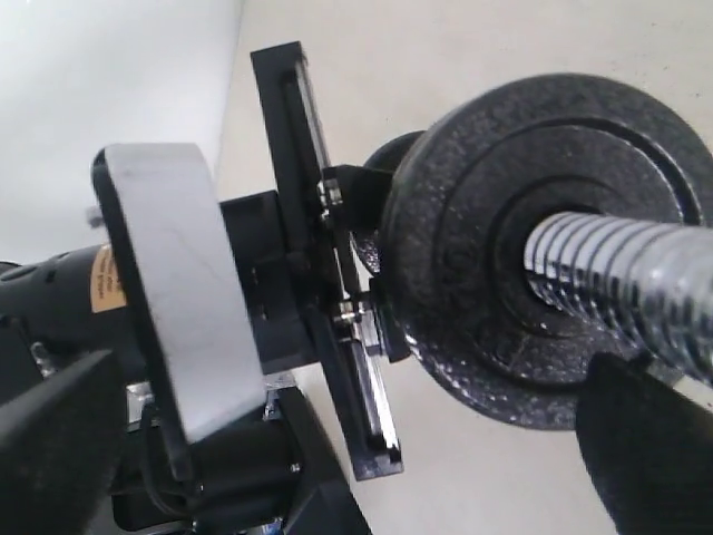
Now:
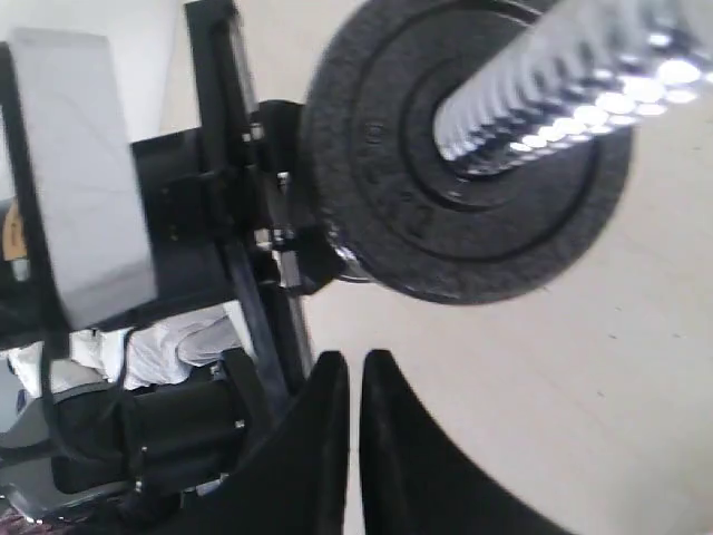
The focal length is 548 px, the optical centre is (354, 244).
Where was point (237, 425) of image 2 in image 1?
[293, 468]
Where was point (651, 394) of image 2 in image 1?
out of view
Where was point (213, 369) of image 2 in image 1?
[268, 408]
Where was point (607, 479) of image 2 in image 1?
out of view
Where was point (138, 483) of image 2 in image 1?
[194, 523]
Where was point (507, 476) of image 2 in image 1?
out of view
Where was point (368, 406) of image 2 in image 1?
on the gripper
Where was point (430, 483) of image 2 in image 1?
on the gripper
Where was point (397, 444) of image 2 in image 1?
on the gripper
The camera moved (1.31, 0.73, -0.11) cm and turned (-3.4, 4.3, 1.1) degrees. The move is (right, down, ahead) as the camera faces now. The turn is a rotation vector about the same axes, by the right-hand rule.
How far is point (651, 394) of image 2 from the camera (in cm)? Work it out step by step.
In image 1: out of view, so can't triangulate
Depth by eye ≈ 23.6 cm
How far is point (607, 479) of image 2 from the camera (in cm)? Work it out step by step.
In image 1: out of view, so can't triangulate
Depth by eye ≈ 25.2 cm
